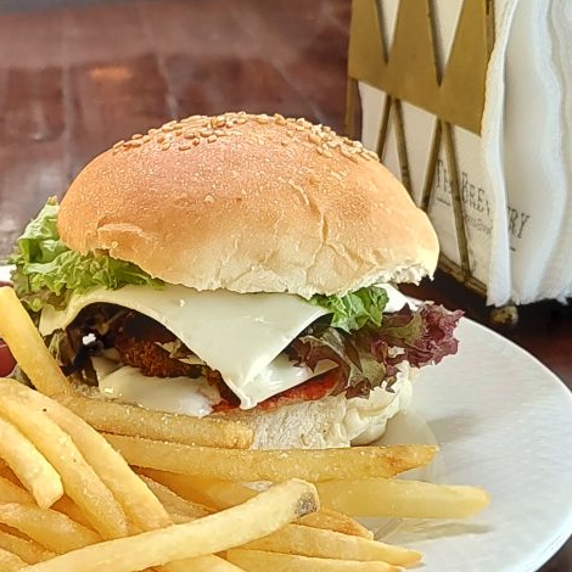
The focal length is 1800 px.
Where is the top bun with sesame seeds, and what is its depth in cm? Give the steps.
Position in the image: (251, 208)
Opposite edges: (68, 192), (430, 225)
Span in the image = √((430 - 68)² + (225 - 192)²) = 364 px
Physical span ≈ 10.6 cm
Depth = focal length · physical span / span in the image = 1800 · 10.6 / 364 = 52.4 cm
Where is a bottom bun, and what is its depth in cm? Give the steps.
Position in the image: (331, 419)
Opposite edges: (254, 439), (410, 399)
Span in the image = √((410 - 254)² + (439 - 399)²) = 161 px
Physical span ≈ 4.8 cm
Depth = focal length · physical span / span in the image = 1800 · 4.8 / 161 = 53.7 cm
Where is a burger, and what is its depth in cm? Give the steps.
Position in the image: (240, 279)
Opposite edges: (24, 237), (456, 320)
Span in the image = √((456 - 24)² + (320 - 237)²) = 440 px
Physical span ≈ 12.9 cm
Depth = focal length · physical span / span in the image = 1800 · 12.9 / 440 = 52.8 cm
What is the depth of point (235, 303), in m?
0.521
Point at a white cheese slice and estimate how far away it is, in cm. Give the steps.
Position in the image: (216, 329)
Opposite edges: (45, 306), (309, 373)
Span in the image = √((309 - 45)² + (373 - 306)²) = 272 px
Physical span ≈ 7.8 cm
Depth = focal length · physical span / span in the image = 1800 · 7.8 / 272 = 51.6 cm
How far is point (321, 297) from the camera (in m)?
0.524
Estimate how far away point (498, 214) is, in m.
0.576
